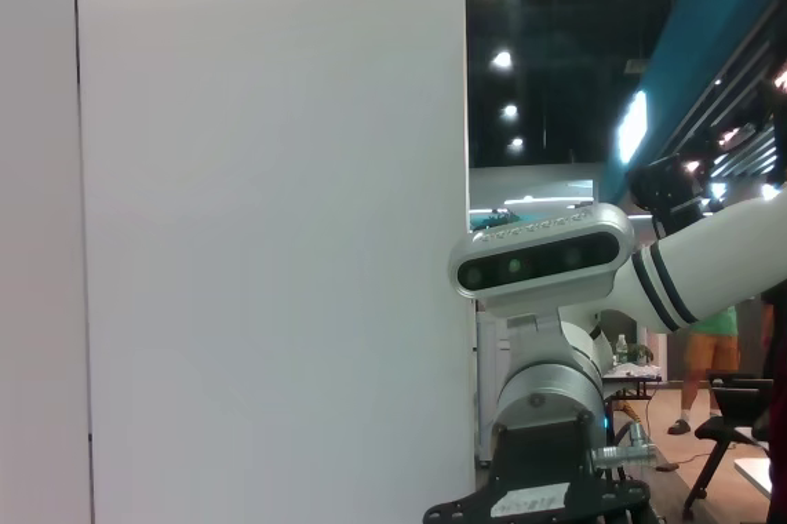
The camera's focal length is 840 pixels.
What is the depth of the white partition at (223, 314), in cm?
84.9
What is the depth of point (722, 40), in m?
3.632
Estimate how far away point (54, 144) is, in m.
0.829
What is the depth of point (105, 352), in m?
0.848
